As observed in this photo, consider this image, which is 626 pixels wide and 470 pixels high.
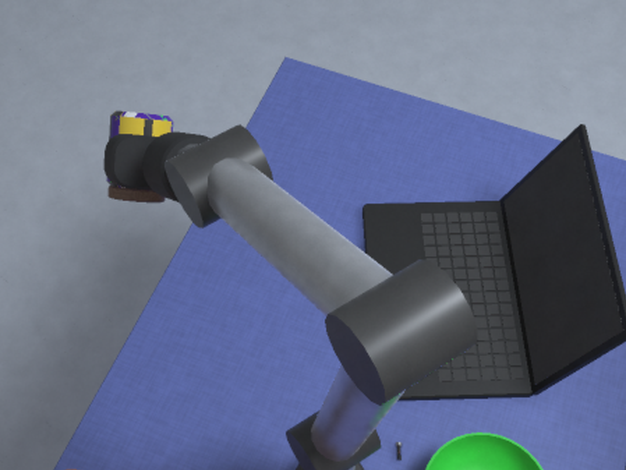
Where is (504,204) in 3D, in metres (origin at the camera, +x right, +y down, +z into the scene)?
(0.279, -0.044, 1.292)

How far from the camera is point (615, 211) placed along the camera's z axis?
1309mm

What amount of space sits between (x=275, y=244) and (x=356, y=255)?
78 mm

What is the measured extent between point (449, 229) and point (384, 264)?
11.3 centimetres

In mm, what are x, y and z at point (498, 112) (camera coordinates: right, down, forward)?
(499, -329, 2394)

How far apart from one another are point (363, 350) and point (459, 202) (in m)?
0.782

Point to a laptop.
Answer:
[517, 275]

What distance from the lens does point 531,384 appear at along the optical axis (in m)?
1.145

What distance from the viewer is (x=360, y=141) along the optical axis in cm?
137.7

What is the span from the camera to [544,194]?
120.4 centimetres

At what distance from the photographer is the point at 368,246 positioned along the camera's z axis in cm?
126.1

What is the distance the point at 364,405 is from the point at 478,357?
1.729ft

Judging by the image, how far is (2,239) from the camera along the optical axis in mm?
2171

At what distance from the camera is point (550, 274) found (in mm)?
1157

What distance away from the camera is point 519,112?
2.394 m
